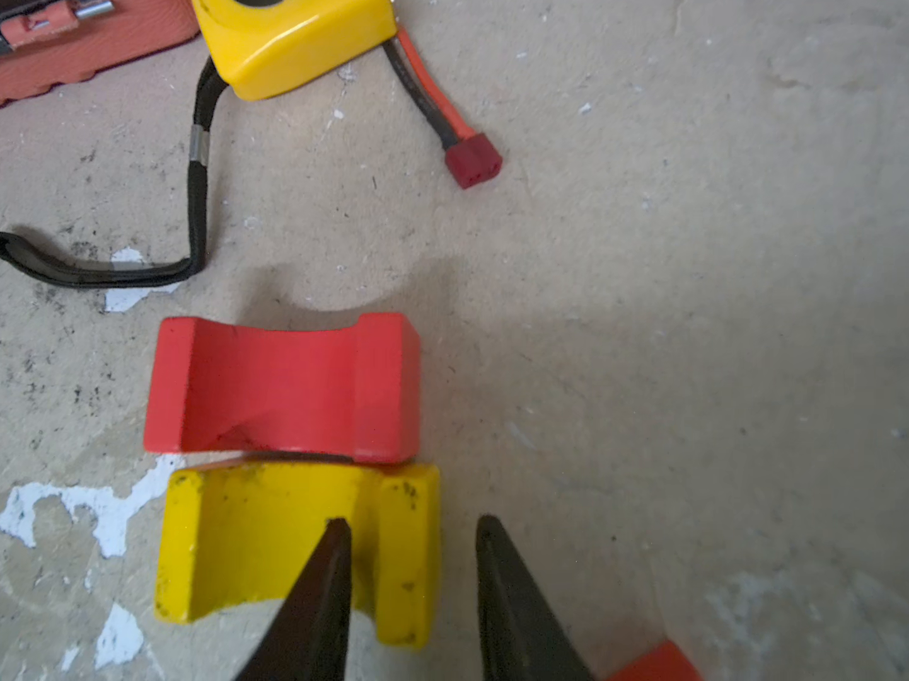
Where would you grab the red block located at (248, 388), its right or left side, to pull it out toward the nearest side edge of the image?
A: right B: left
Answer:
B: left
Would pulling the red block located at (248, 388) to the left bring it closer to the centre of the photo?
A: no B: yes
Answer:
A: no
